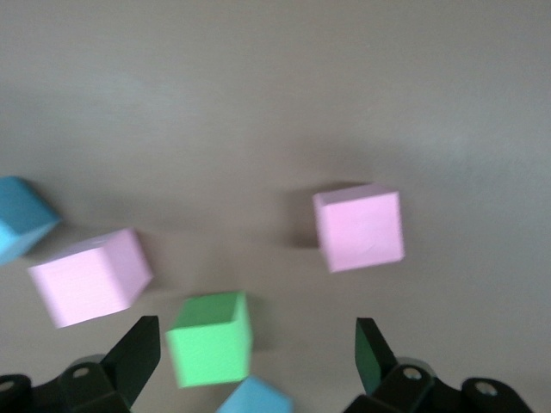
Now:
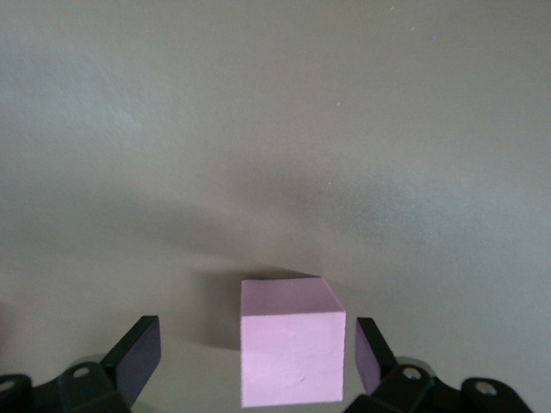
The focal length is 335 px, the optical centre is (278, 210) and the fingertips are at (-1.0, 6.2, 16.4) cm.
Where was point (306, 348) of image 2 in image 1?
[373, 223]
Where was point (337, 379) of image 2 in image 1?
[397, 244]
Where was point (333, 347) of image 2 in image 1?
[391, 220]
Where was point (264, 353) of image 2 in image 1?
[344, 229]
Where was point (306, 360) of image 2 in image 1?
[373, 232]
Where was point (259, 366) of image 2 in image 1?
[342, 239]
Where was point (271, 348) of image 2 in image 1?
[348, 225]
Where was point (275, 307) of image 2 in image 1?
[347, 198]
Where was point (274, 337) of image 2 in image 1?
[349, 217]
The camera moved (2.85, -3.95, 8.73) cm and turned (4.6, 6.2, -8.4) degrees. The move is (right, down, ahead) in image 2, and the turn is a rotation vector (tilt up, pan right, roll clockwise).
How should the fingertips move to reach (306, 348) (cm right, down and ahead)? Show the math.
Match in image 1: (373, 223)
Lens distortion: small
Without the rotation = (373, 223) rotated by (-4.6, -6.2, 8.4) degrees = (331, 260)
Disparity in y = 260 - 348 = -88 px
Pixels from centre = 260 - 210 = 50 px
Depth = (focal length * move down - pixels from centre * move ahead) / disparity = (335 * (-3.95) - 50 * 8.73) / (-88) = (-1323.25 - 436.5) / (-88) = -1759.75 / (-88) = 20.0 cm
Right of the camera = (x - centre x) * depth / focal length = (306 - 278) * 20.0 / 335 = 1.7 cm
Down from the camera = (y - centre y) * depth / focal length = (348 - 210) * 20.0 / 335 = 8.2 cm
Offset = (right, down, depth) - fingertips = (1.7, 8.2, 20.0) - (-1.0, 6.2, 16.4) = (2.7, 2.0, 3.6) cm
Is that point where the fingertips would close? no
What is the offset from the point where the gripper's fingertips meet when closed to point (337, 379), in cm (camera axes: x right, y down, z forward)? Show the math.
Match in image 1: (397, 244)
Lens distortion: small
Without the rotation = (397, 244) rotated by (-4.6, -6.2, 8.4) degrees = (351, 284)
Disparity in y = 284 - 379 = -95 px
Pixels from centre = 284 - 210 = 74 px
Depth = (focal length * move down - pixels from centre * move ahead) / disparity = (335 * (-3.95) - 74 * 8.73) / (-95) = (-1323.25 - 646.02) / (-95) = -1969.27 / (-95) = 20.7 cm
Right of the camera ~ 3.7 cm
Down from the camera ~ 10.6 cm
Offset = (right, down, depth) - fingertips = (3.7, 10.6, 20.7) - (-1.0, 6.2, 16.4) = (4.7, 4.4, 4.3) cm
Is that point where the fingertips would close? no
